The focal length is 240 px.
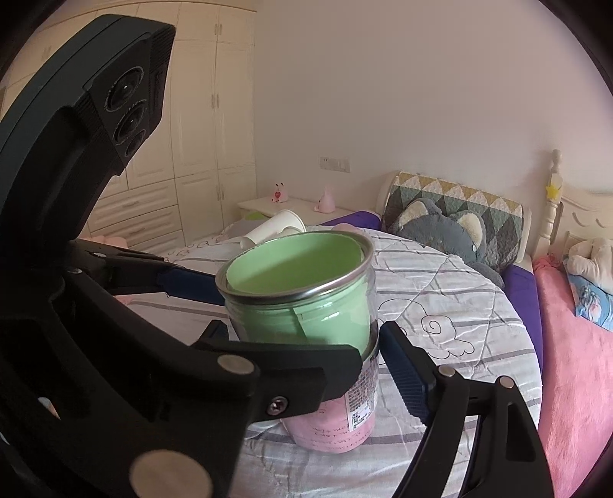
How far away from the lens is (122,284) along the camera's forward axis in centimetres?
9.0

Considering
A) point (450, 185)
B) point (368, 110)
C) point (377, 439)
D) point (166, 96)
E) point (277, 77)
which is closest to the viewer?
point (377, 439)

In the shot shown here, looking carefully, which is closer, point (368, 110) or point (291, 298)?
point (291, 298)

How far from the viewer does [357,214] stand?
3.526 feet

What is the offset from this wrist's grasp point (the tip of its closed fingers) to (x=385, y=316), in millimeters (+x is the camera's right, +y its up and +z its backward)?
(93, -24, -122)

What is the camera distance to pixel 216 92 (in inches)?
59.71

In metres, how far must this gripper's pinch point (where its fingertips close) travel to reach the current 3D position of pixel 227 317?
0.151

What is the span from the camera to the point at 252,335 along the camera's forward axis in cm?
8.6

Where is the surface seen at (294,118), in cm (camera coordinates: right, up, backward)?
(-6.5, 108.1, -154.8)

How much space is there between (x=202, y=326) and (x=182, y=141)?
1.865 metres

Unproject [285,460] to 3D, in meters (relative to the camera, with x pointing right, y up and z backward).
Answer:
(-0.011, -0.130, -0.114)

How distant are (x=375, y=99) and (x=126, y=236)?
78.27 inches

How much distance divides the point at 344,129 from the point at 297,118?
1.454 feet

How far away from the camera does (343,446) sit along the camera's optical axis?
0.366ft

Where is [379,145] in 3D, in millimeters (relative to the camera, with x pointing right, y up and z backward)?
(435, 664, -1180)

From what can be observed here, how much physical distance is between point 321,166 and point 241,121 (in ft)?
3.085

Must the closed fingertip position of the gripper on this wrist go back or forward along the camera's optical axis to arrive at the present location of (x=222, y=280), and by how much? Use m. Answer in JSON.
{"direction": "back", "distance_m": 0.038}

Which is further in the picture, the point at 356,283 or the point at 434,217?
the point at 434,217

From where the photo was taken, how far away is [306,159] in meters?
1.608

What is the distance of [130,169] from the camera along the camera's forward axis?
4.364 feet

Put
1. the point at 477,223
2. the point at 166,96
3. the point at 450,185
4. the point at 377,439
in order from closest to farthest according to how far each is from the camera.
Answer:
1. the point at 377,439
2. the point at 477,223
3. the point at 450,185
4. the point at 166,96

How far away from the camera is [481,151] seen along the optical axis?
0.779 meters

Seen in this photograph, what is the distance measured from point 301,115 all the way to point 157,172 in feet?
3.881

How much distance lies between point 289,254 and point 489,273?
32.26 inches

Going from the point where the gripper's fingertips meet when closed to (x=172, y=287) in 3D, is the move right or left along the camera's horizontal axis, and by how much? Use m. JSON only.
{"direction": "left", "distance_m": 0.075}

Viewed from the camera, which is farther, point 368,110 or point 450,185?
point 368,110

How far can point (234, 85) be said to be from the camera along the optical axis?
5.188ft
